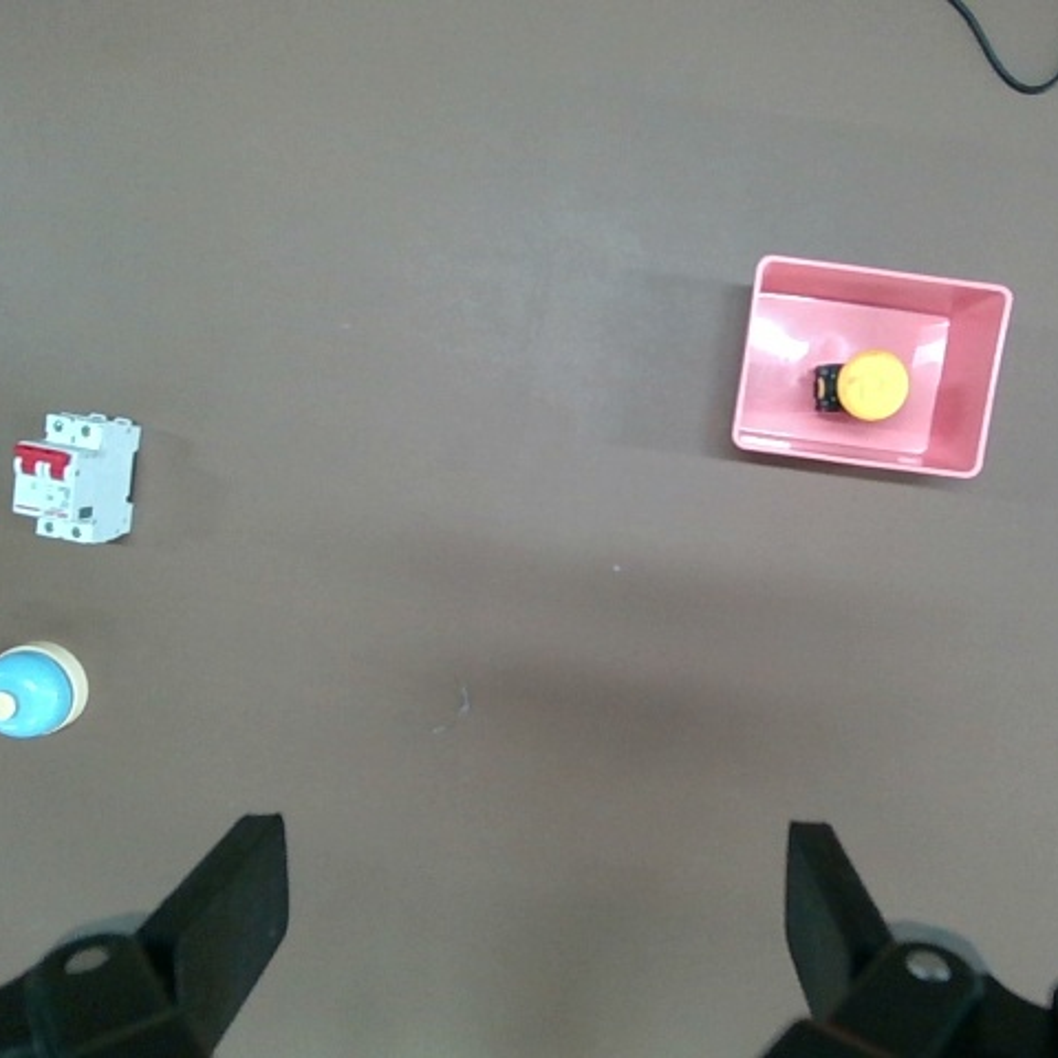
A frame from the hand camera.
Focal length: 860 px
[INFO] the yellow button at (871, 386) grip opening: 1.4 inches
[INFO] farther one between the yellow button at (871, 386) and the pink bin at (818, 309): the pink bin
